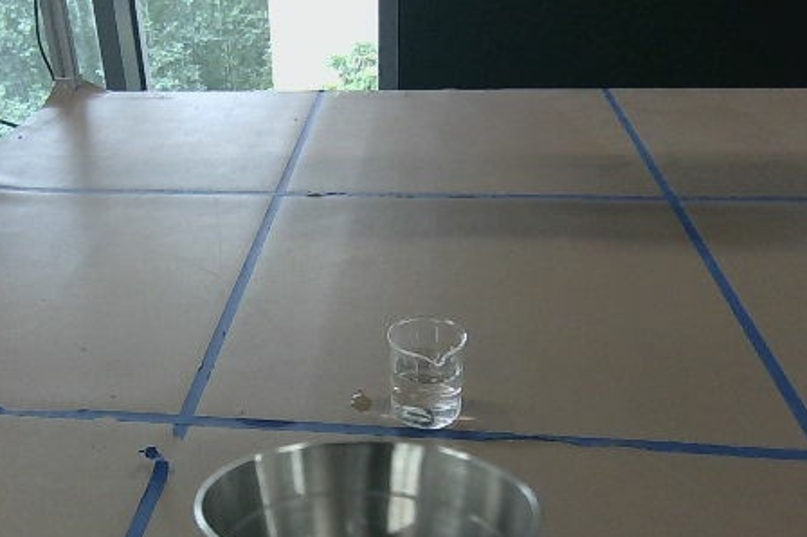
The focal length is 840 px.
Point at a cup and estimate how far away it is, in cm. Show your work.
Pixel: (435, 395)
Endpoints: (391, 373), (462, 373)
Apparent size = 462 - 391 = 71 px
Physical size: about 4.5 cm
Depth = focal length * physical size / apparent size = 840 * 4.5 / 71 = 53.2 cm
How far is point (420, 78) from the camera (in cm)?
171.1
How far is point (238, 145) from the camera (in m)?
1.041
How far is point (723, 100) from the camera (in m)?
1.105
